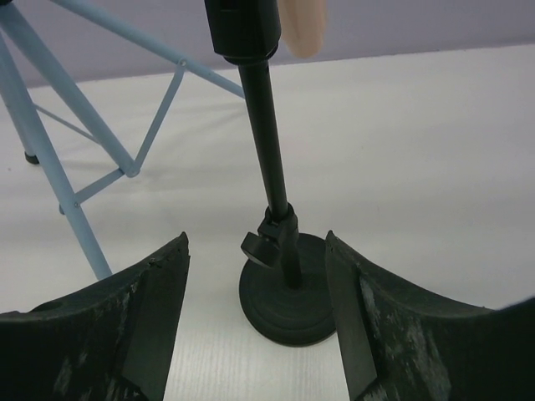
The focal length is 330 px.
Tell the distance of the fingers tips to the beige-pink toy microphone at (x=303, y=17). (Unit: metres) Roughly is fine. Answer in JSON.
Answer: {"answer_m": 0.13}
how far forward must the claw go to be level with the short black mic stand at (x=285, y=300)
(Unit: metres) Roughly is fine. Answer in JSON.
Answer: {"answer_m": 0.05}
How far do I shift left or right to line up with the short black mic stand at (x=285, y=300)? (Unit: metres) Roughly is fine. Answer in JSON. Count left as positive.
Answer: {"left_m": -0.02}
